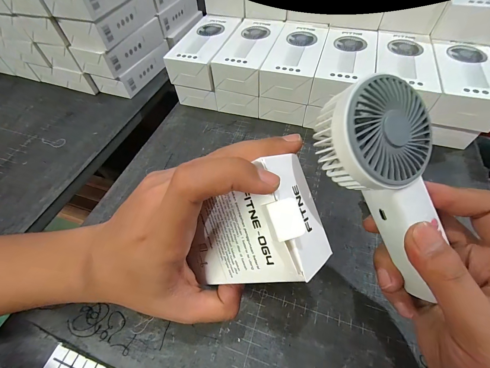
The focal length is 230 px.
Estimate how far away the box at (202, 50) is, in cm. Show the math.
Edges: (212, 15), (183, 86)
True size ~ 12.3 cm
Size in pixels = sqrt((212 - 183)**2 + (86 - 15)**2) = 77 px
Distance = focal length * true size / size in pixels = 230 * 12.3 / 77 = 36.7 cm
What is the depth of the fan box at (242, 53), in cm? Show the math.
Edges: (256, 19), (229, 91)
True size ~ 11.8 cm
Size in pixels = sqrt((256 - 229)**2 + (91 - 19)**2) = 77 px
Distance = focal length * true size / size in pixels = 230 * 11.8 / 77 = 35.2 cm
